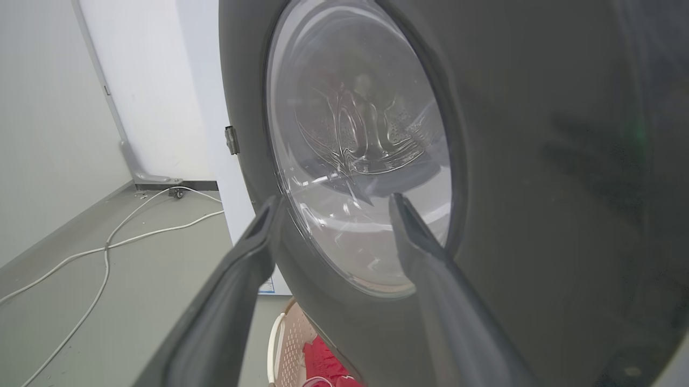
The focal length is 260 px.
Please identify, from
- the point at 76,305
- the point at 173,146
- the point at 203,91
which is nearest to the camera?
the point at 203,91

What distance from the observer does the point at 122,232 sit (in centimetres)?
96.3

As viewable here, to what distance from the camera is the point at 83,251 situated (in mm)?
865

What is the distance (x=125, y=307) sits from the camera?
0.681m

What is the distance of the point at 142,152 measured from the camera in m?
1.147

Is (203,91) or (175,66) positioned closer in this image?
(203,91)

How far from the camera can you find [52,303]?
2.242 feet

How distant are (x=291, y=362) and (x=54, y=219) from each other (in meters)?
0.985

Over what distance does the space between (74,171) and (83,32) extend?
50.4 cm

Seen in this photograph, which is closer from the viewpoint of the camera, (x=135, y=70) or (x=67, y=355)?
(x=67, y=355)

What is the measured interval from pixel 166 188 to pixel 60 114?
0.457 m

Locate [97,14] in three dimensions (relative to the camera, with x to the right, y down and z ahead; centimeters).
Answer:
(-86.4, -60.6, 87.6)

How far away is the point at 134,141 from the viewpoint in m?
1.121

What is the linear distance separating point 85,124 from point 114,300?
26.76 inches

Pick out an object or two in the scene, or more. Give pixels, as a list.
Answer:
- door [538,162]

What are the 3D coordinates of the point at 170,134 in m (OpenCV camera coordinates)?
(-0.723, -0.214, 1.101)

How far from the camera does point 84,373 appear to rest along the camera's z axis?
52.8 cm

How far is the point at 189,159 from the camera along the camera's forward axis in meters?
1.155
